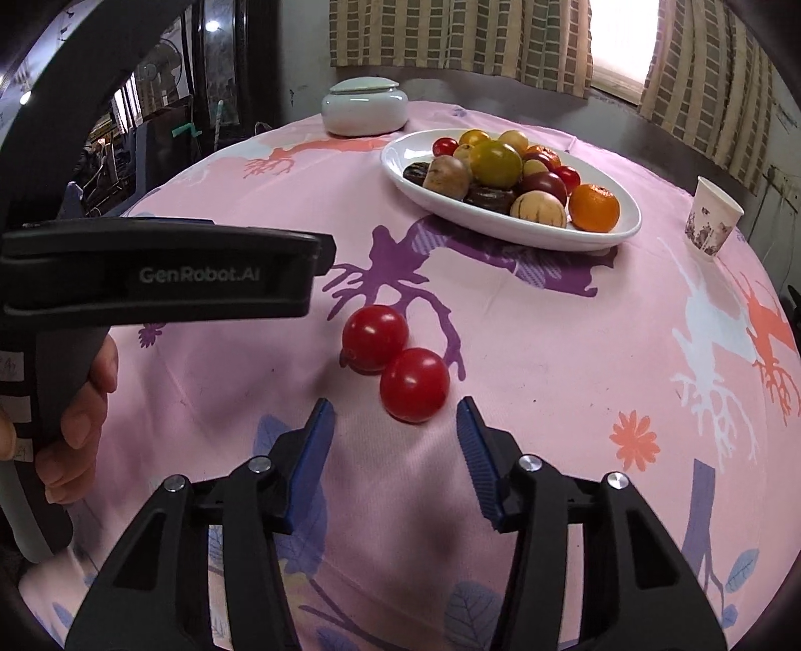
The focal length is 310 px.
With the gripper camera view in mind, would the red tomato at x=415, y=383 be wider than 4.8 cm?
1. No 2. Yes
1. No
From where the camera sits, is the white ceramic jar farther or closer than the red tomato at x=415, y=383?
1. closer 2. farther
2. farther
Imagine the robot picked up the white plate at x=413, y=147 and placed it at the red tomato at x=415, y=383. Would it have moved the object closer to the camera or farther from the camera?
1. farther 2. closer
2. closer
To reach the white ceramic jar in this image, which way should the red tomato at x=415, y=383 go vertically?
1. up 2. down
1. up
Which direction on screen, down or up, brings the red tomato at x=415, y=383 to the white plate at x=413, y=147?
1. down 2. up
2. up
